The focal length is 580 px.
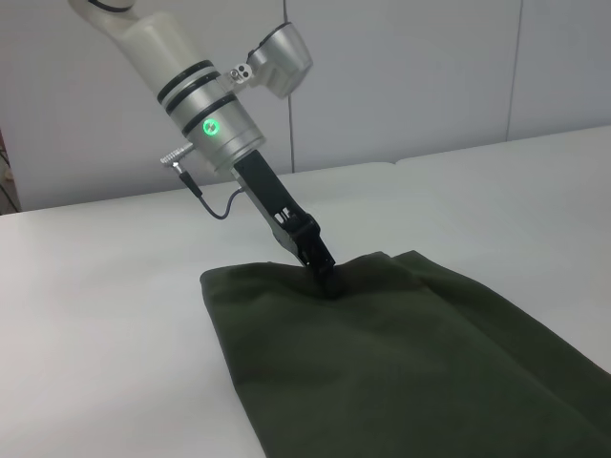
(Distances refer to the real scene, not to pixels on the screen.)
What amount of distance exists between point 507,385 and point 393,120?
56.9 centimetres

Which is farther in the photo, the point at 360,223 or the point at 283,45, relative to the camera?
the point at 360,223

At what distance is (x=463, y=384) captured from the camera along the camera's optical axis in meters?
0.432

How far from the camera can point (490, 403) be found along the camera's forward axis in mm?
413

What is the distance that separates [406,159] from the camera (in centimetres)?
92.3

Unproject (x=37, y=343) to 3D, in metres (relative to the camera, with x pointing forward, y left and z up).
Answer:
(0.501, 0.234, -0.097)

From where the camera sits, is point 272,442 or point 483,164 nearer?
point 272,442

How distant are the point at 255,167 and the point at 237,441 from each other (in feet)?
0.737

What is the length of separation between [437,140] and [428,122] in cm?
3.8

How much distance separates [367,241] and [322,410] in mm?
281

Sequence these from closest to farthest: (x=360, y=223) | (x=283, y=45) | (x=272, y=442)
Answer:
(x=272, y=442) → (x=283, y=45) → (x=360, y=223)

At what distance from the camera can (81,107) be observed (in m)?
0.781

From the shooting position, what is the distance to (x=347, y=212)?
0.740m

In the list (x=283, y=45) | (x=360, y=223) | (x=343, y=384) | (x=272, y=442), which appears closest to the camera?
(x=272, y=442)

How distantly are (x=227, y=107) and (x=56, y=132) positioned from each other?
404 mm

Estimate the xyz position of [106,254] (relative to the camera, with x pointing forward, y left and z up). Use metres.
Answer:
(0.655, 0.230, -0.027)

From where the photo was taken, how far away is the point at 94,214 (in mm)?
762

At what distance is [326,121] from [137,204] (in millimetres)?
308

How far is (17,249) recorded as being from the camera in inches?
26.47

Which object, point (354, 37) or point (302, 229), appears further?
point (354, 37)

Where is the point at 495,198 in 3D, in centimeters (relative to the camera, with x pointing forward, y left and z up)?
(76.1, -24.2, 4.1)

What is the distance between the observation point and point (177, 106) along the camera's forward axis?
48.1 centimetres

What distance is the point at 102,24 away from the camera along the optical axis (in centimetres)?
47.8
